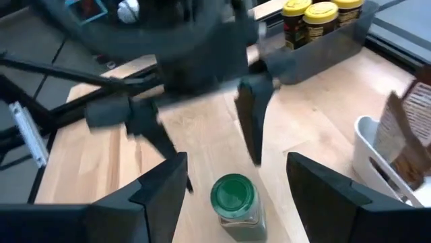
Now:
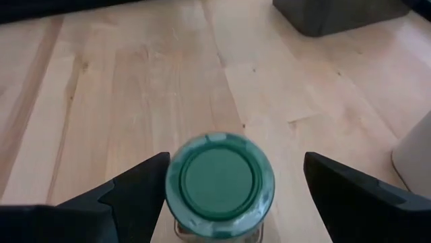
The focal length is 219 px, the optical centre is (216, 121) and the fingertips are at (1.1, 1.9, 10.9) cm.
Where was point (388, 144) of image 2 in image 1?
[350, 153]
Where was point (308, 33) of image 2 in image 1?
[288, 83]
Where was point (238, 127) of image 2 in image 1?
[249, 161]
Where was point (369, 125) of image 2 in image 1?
[337, 143]
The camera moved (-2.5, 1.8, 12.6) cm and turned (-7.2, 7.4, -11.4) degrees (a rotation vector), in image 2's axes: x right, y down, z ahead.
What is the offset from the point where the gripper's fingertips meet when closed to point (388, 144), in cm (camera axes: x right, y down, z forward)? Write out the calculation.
Same point in image 1: (350, 153)
Lens distortion: small
Without the rotation = (350, 153) rotated by (7.2, -7.4, 11.4) degrees = (307, 145)
Disparity in x = 307 − 388 = -81 px
Pixels from centre = 307 − 216 = 91 px
Depth = (focal length × move right − pixels from centre × move ahead) / disparity = (219 × (-2.5) − 91 × 12.6) / (-81) = (-547.5 − 1146.6) / (-81) = -1694.1 / (-81) = 20.9 cm
Right of the camera = (x − centre x) × depth / focal length = (388 − 216) × 20.9 / 219 = 16.4 cm
Down from the camera = (y − centre y) × depth / focal length = (144 − 121) × 20.9 / 219 = 2.2 cm
Offset = (right, down, depth) − fingertips = (16.4, 2.2, 20.9) − (1.1, 1.9, 10.9) = (15.3, 0.3, 10.0) cm
If I closed now, would that point be between the fingertips? no
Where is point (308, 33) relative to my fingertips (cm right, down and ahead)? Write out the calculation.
Same point in image 1: (288, 83)
Lens distortion: small
Without the rotation = (288, 83) rotated by (7.2, -7.4, 11.4) degrees = (268, 68)
Disparity in x = 268 − 308 = -40 px
Pixels from centre = 268 − 216 = 52 px
Depth = (focal length × move right − pixels from centre × move ahead) / disparity = (219 × (-2.5) − 52 × 12.6) / (-40) = (-547.5 − 655.2) / (-40) = -1202.7 / (-40) = 30.1 cm
Right of the camera = (x − centre x) × depth / focal length = (308 − 216) × 30.1 / 219 = 12.6 cm
Down from the camera = (y − centre y) × depth / focal length = (33 − 121) × 30.1 / 219 = -12.1 cm
Offset = (right, down, depth) − fingertips = (12.6, -12.1, 30.1) − (1.1, 1.9, 10.9) = (11.5, -14.0, 19.2) cm
If I closed now, would that point be between the fingertips? no
